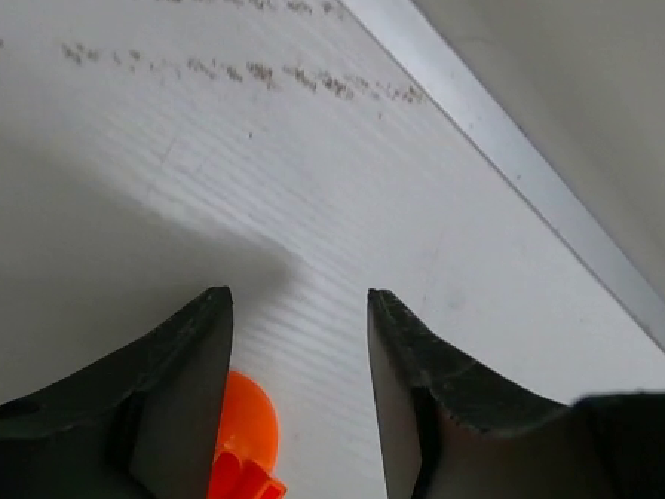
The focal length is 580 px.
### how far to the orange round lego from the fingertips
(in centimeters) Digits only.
4.8

